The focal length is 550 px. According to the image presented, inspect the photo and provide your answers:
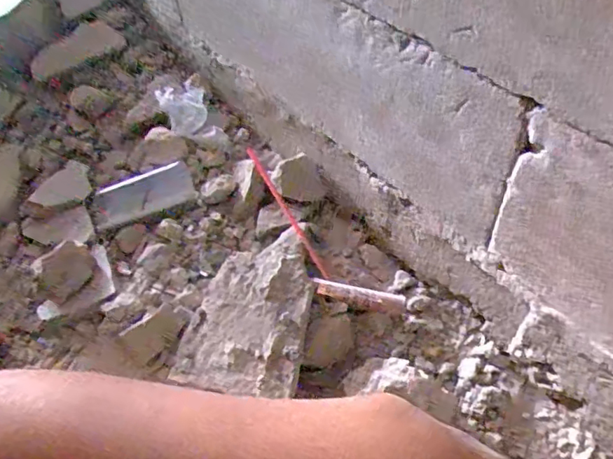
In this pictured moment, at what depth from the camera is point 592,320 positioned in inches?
19.36

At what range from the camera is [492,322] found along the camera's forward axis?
66.5 cm

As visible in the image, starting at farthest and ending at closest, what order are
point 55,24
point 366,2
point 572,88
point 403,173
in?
point 55,24
point 403,173
point 366,2
point 572,88

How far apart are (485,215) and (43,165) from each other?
556 mm

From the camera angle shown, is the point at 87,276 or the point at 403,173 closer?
the point at 403,173

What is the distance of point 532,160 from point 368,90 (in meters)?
0.20

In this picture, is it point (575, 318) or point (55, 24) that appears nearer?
point (575, 318)

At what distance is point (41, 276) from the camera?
0.67m

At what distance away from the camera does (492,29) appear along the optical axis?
0.41 metres

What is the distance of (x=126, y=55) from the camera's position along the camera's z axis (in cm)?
93.4

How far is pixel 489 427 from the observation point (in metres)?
0.62

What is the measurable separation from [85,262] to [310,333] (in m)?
0.33

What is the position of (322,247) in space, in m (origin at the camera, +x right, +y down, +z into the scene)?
(0.022, 0.024, 0.744)

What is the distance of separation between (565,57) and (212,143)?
56.4 centimetres

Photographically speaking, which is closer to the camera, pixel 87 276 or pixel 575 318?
pixel 575 318

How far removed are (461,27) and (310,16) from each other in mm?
212

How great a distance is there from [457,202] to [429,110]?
10.8 cm

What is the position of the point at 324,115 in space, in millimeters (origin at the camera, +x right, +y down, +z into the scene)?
(22, -142, 678)

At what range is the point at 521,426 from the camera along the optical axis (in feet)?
2.04

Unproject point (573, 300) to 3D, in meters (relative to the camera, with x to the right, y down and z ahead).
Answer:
(0.245, 0.065, 0.501)

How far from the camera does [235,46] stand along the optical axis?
30.10 inches

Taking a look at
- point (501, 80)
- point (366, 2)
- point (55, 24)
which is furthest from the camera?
point (55, 24)

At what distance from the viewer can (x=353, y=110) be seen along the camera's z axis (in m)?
0.62
